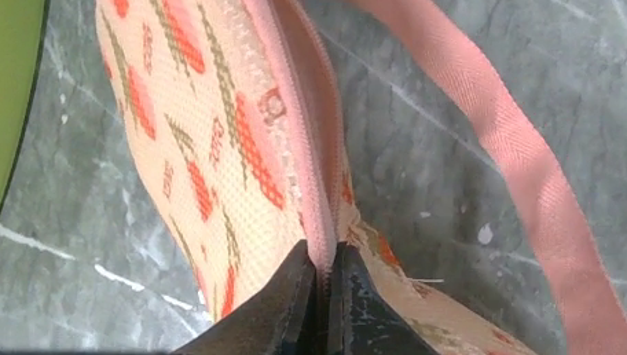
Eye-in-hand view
Please tell me whether the point at (x=415, y=248) or the point at (x=103, y=324) is farther from the camera.
Answer: The point at (x=103, y=324)
I want the one farther from the camera, the point at (x=132, y=186) or the point at (x=209, y=11).
Answer: The point at (x=132, y=186)
How far does the camera sit from the point at (x=510, y=197)? Give it in cm.
Answer: 26.2 centimeters
Report the depth value at the point at (x=113, y=317). Give it in cm.
Answer: 31.6 centimeters
Give me the depth of the point at (x=19, y=22). Give it in cm.
Answer: 30.1 centimeters
